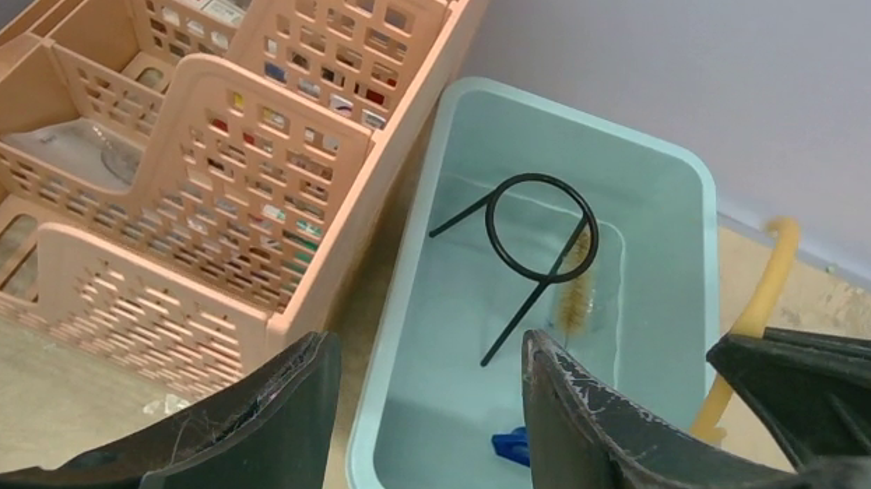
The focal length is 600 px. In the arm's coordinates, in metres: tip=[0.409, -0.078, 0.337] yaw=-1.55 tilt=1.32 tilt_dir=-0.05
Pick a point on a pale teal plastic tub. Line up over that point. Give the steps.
Pale teal plastic tub: pixel (432, 482)
Spot straight below the gripper: (318, 481)
Error right in the picture ≈ 0.082 m
Error up in the picture ≈ 0.001 m
Picture right, in the arm's axes = (cos(yaw), sin(yaw)) = (cos(-1.55), sin(-1.55)) = (0.021, -1.000)
Picture up, in the arm's axes = (-sin(yaw), cos(yaw)) = (1.000, 0.021)
Move = error right × picture right + error up × picture up = 0.082 × (0.021, -1.000) + 0.001 × (1.000, 0.021) = (0.003, -0.082) m
Goal = tip + move = (0.409, -0.078) + (0.003, -0.082) = (0.412, -0.160) m
Length of the move = √(0.003² + (-0.082)²) = 0.082 m
Lined up already (within 0.02 m)? 0.082 ≥ 0.02, so no
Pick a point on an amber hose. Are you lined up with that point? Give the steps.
Amber hose: pixel (750, 324)
Spot straight below the gripper: (318, 481)
Error right in the picture ≈ 0.108 m
Error up in the picture ≈ 0.020 m
Picture right, in the arm's axes = (cos(yaw), sin(yaw)) = (cos(-1.55), sin(-1.55)) = (0.021, -1.000)
Picture up, in the arm's axes = (-sin(yaw), cos(yaw)) = (1.000, 0.021)
Move = error right × picture right + error up × picture up = 0.108 × (0.021, -1.000) + 0.020 × (1.000, 0.021) = (0.022, -0.108) m
Goal = tip + move = (0.409, -0.078) + (0.022, -0.108) = (0.431, -0.186) m
Length of the move = √(0.022² + (-0.108)²) = 0.110 m
Lined up (within 0.02 m)? 0.110 ≥ 0.02, so no
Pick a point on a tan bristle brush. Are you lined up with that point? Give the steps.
Tan bristle brush: pixel (572, 310)
Spot straight below the gripper: (318, 481)
Error right in the picture ≈ 0.181 m
Error up in the picture ≈ 0.129 m
Picture right, in the arm's axes = (cos(yaw), sin(yaw)) = (cos(-1.55), sin(-1.55)) = (0.021, -1.000)
Picture up, in the arm's axes = (-sin(yaw), cos(yaw)) = (1.000, 0.021)
Move = error right × picture right + error up × picture up = 0.181 × (0.021, -1.000) + 0.129 × (1.000, 0.021) = (0.133, -0.178) m
Goal = tip + move = (0.409, -0.078) + (0.133, -0.178) = (0.542, -0.256) m
Length of the move = √(0.133² + (-0.178)²) = 0.222 m
Lined up (within 0.02 m)? 0.222 ≥ 0.02, so no
